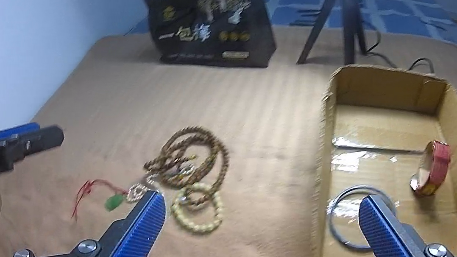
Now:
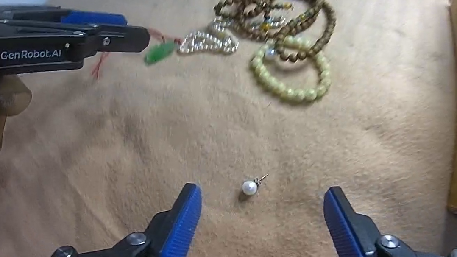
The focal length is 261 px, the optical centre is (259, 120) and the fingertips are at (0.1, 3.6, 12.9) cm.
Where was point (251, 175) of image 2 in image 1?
out of view
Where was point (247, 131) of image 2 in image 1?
[175, 255]
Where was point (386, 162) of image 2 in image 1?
out of view
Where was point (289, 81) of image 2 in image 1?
[197, 218]
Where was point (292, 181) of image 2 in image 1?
out of view
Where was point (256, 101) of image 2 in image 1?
[177, 235]
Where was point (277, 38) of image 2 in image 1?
[186, 188]
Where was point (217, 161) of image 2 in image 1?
out of view
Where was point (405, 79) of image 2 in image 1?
[280, 199]
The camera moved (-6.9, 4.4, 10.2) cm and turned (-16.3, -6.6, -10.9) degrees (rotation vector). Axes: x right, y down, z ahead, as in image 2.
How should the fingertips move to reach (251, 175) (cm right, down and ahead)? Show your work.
In image 1: out of view, so can't triangulate
Depth ≈ 15.6 cm
Right of the camera = (x - centre x) * depth / focal length = (251 - 259) * 15.6 / 261 = -0.5 cm
Down from the camera = (y - centre y) * depth / focal length = (175 - 120) * 15.6 / 261 = 3.3 cm
Offset = (right, down, depth) - fingertips = (-0.5, 3.3, 15.6) - (0.1, 3.6, 12.9) = (-0.6, -0.3, 2.7) cm
If I closed now, would that point be between the fingertips? no
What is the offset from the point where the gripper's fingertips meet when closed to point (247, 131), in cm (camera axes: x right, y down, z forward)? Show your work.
In image 1: (175, 255)
Lens distortion: too large to triangulate
Depth ≈ 17.0 cm
Right of the camera = (x - centre x) * depth / focal length = (247 - 259) * 17.0 / 261 = -0.8 cm
Down from the camera = (y - centre y) * depth / focal length = (131 - 120) * 17.0 / 261 = 0.7 cm
Offset = (right, down, depth) - fingertips = (-0.8, 0.7, 17.0) - (0.1, 3.6, 12.9) = (-0.9, -2.9, 4.1) cm
If I closed now, would that point be between the fingertips? no
